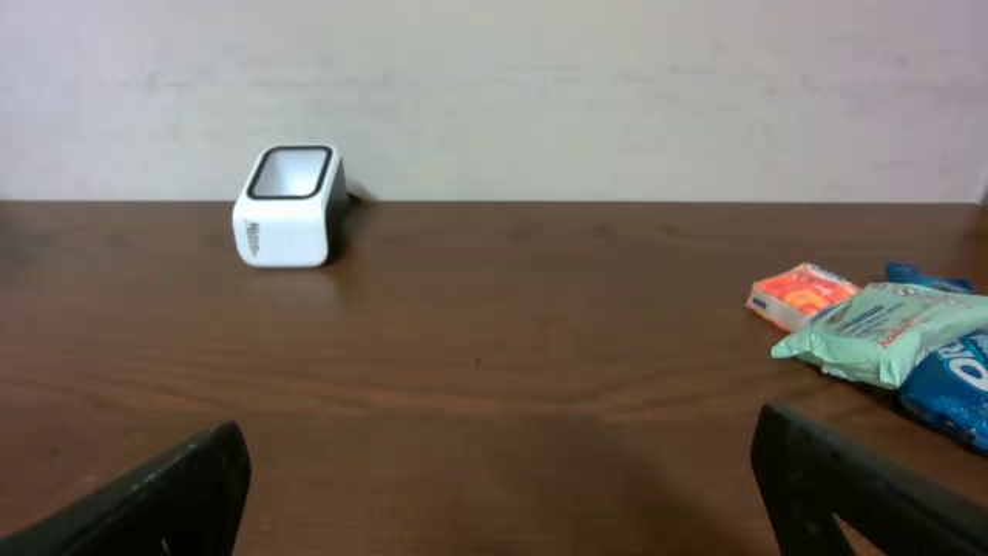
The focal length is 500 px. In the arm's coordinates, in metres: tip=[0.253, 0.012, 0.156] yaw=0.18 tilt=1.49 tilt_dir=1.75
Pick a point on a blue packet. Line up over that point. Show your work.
Blue packet: pixel (945, 386)
Going straight down, the gripper lands: below the picture
Offset right in the picture ≈ 0.273 m
Offset up in the picture ≈ 0.166 m
Picture right, in the arm's axes = (cos(yaw), sin(yaw)) = (cos(0.18), sin(0.18)) = (0.984, 0.179)
Picture up, in the arm's axes = (-sin(yaw), cos(yaw)) = (-0.179, 0.984)
Move = offset right × picture right + offset up × picture up = 0.273 × (0.984, 0.179) + 0.166 × (-0.179, 0.984) = (0.239, 0.212) m
Goal = tip + move = (0.253, 0.012) + (0.239, 0.212) = (0.492, 0.224) m
Distance to move = √(0.239² + 0.212²) = 0.319 m
Lined up already (within 0.02 m)? 0.319 ≥ 0.02, so no
